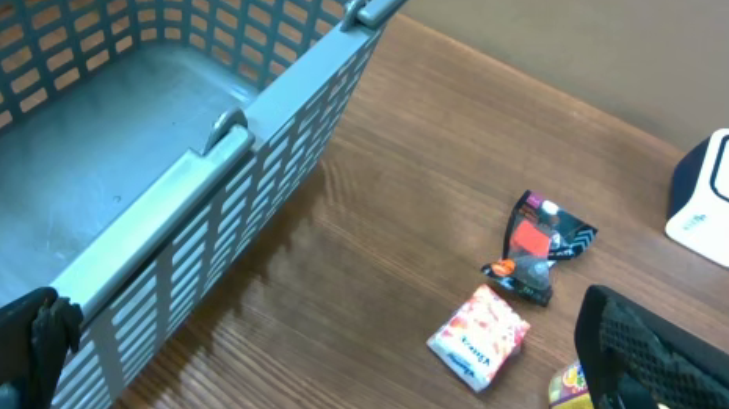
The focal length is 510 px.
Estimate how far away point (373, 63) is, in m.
0.652
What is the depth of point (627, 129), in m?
0.667
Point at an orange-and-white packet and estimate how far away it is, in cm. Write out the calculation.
Location: (482, 336)
Edge pixels: (451, 368), (510, 308)
Span in the image = √((510 - 451)² + (368 - 308)²) = 84 px
True span ≈ 7.3 cm
Distance = focal length × true span / span in the image = 510 × 7.3 / 84 = 44.3 cm
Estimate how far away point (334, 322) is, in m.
0.426
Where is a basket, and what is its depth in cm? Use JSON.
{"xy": [108, 13], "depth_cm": 48.7}
